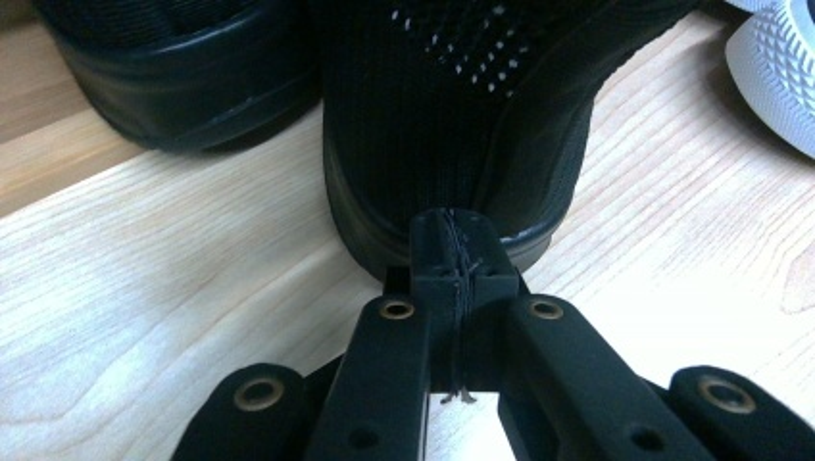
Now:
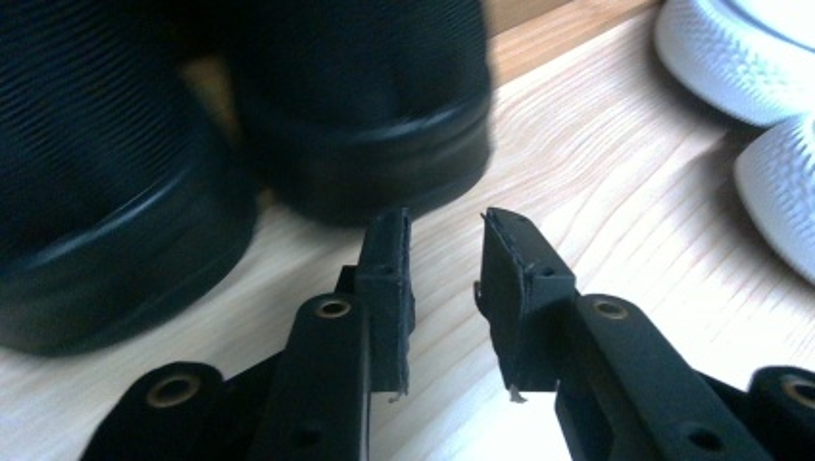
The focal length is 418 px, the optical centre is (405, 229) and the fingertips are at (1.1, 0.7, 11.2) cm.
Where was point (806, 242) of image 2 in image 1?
[787, 106]
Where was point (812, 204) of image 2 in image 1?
[786, 69]
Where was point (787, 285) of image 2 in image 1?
[763, 147]
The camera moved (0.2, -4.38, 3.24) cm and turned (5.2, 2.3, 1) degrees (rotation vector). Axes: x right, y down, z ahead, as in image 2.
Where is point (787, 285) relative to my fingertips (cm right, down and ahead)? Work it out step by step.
In image 1: (763, 147)
Lens distortion: small
Corrected for the turn = (763, 147) rotated by (-5.2, -2.3, -1) degrees = (729, 182)
Shift in y = 182 - 285 = -103 px
Pixels from centre = 182 - 229 = -47 px
Depth = (focal length * move down - pixels from centre * move ahead) / shift = (418 * (-4.38) - (-47) * 3.24) / (-103) = (-1830.84 - (-152.28)) / (-103) = -1678.56 / (-103) = 16.3 cm
Right of the camera: about 15.1 cm
Down from the camera: about 2.2 cm
From the fingertips = (right, down, depth) - fingertips = (15.1, 2.2, 16.3) - (1.1, 0.7, 11.2) = (14.0, 1.5, 5.1) cm
Between the fingers? no
